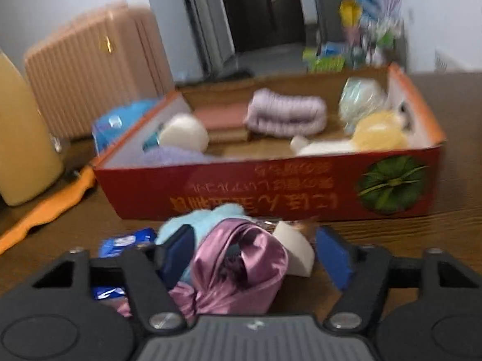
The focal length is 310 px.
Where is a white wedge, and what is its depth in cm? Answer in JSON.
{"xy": [297, 253], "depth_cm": 20.8}
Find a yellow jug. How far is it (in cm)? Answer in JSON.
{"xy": [5, 125], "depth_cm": 36.4}
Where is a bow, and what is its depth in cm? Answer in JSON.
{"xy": [239, 269], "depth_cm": 18.0}
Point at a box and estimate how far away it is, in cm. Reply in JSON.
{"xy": [256, 191], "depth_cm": 25.4}
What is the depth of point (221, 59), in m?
4.299
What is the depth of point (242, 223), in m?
0.190
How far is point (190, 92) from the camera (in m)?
0.473
